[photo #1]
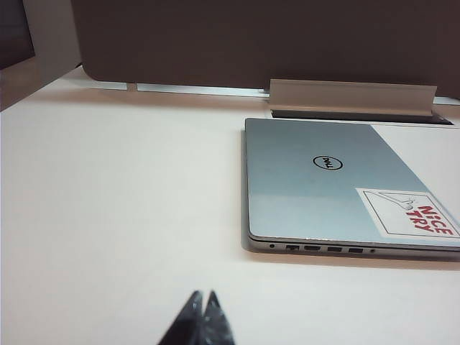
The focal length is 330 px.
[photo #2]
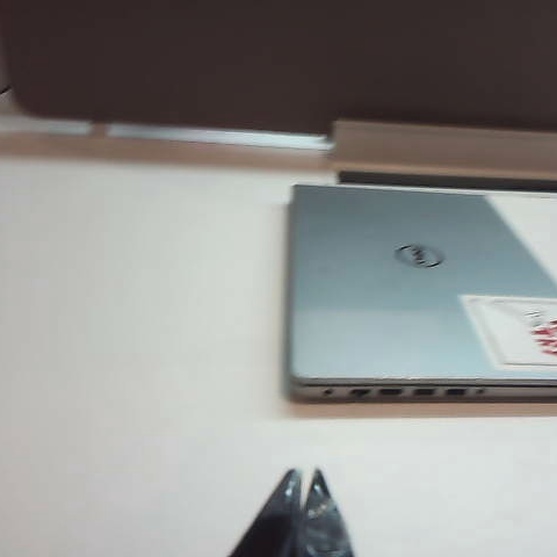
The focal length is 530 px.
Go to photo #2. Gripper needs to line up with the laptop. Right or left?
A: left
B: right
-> B
